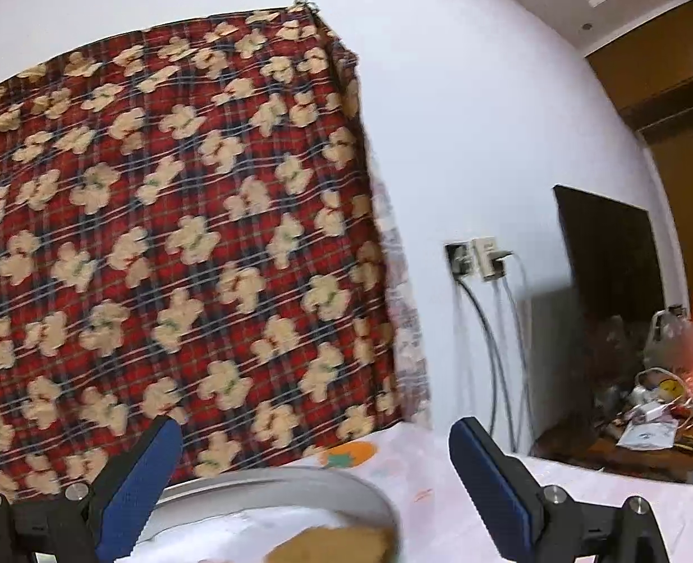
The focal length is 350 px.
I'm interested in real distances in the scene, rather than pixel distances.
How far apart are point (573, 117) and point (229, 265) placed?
1538mm

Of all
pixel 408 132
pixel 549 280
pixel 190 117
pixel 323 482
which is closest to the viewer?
pixel 323 482

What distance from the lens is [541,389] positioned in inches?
29.52

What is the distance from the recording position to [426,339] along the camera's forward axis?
630 millimetres

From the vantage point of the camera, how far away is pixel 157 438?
83 mm

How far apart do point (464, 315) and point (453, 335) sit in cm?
5.5

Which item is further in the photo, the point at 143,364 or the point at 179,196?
the point at 179,196

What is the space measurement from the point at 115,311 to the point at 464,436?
44.4 centimetres

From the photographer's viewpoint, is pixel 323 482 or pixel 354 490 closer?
pixel 354 490

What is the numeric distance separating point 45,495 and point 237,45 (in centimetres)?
85.1

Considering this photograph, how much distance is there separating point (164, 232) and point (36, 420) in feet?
1.089

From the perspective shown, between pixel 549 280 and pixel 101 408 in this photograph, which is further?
pixel 549 280

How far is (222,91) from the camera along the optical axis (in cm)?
51.1

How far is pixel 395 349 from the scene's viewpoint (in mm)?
536

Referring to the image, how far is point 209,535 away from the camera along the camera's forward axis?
0.850 ft

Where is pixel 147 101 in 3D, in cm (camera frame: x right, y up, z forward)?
(-30.5, 30.0, 43.0)

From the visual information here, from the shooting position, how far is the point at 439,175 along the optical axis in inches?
28.58

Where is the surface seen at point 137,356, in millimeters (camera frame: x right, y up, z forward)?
(-281, -96, 395)

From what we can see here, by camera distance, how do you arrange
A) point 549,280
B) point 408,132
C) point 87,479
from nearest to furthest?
1. point 87,479
2. point 408,132
3. point 549,280

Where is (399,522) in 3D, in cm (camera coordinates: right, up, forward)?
(3.7, -14.8, 17.5)

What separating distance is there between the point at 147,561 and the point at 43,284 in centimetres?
38.1

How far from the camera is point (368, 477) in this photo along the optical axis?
381 mm

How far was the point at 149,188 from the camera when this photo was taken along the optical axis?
17.00 inches
